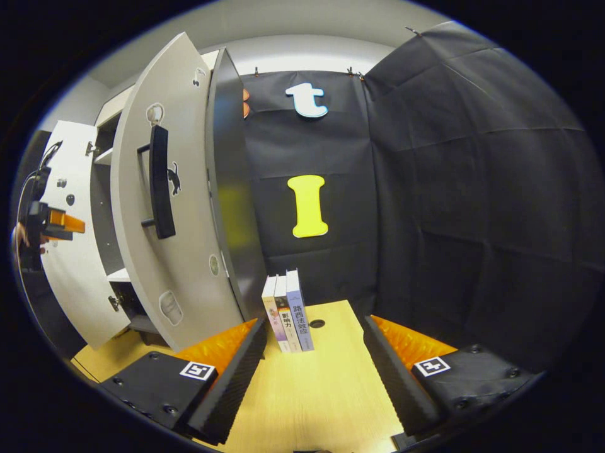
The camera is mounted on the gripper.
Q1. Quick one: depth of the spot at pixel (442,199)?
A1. The range from the camera to the spot at pixel (442,199) is 58.3 cm.

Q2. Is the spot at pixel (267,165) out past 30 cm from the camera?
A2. Yes

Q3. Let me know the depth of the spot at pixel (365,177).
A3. The distance from the camera to the spot at pixel (365,177) is 91.6 cm.

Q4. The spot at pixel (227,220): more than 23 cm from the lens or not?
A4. Yes

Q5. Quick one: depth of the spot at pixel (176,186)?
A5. The spot at pixel (176,186) appears at a camera distance of 25.0 cm.

